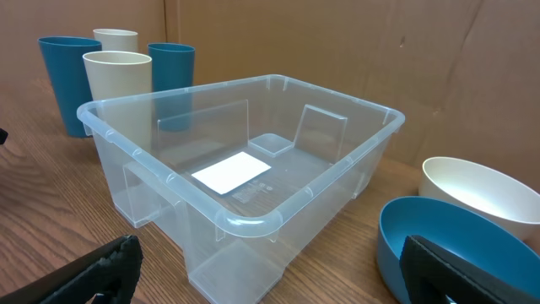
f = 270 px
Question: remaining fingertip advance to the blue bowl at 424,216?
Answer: 0.219 m along the approach axis.

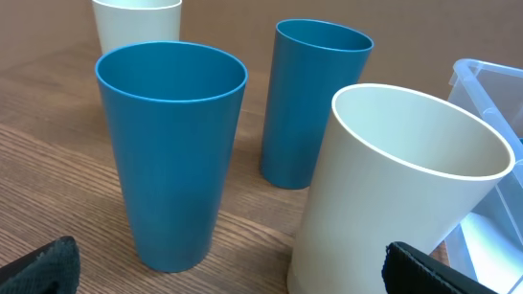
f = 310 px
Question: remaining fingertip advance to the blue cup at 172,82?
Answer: 0.161 m along the approach axis.

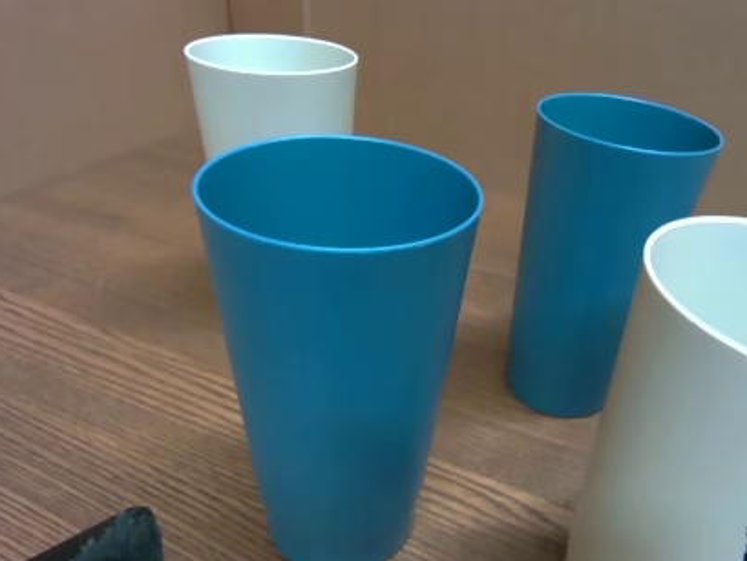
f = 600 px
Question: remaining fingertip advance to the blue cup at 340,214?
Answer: 0.161 m along the approach axis.

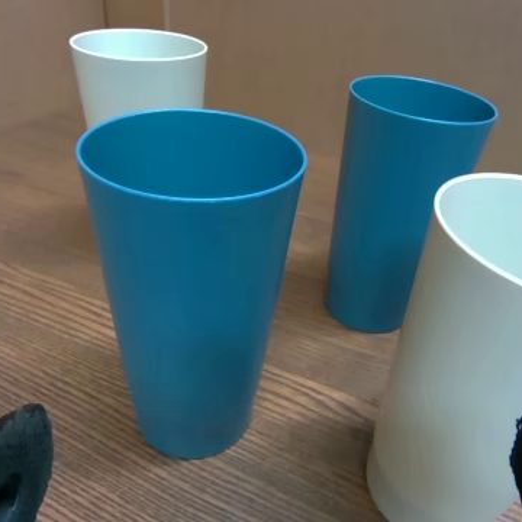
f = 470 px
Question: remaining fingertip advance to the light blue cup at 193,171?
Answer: 0.161 m along the approach axis.

